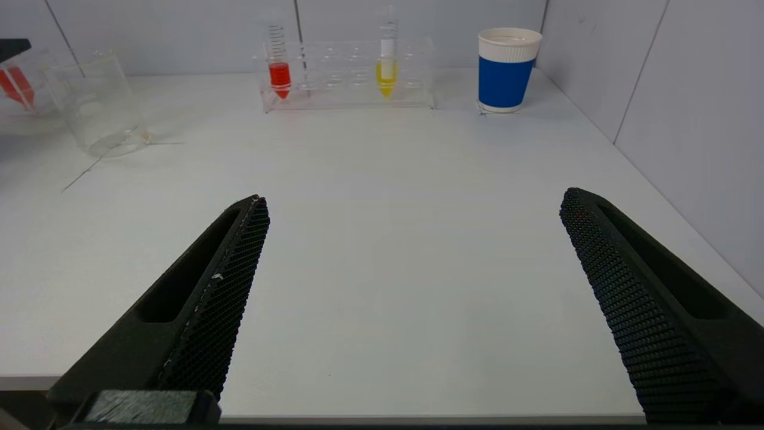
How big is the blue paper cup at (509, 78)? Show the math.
Real span ≈ 10.9 cm
Edges: (509, 112), (510, 28)
Apparent span = √((510 - 509)² + (112 - 28)²) = 84 px
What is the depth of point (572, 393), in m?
0.217
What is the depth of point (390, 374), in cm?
23.0
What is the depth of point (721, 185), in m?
0.299
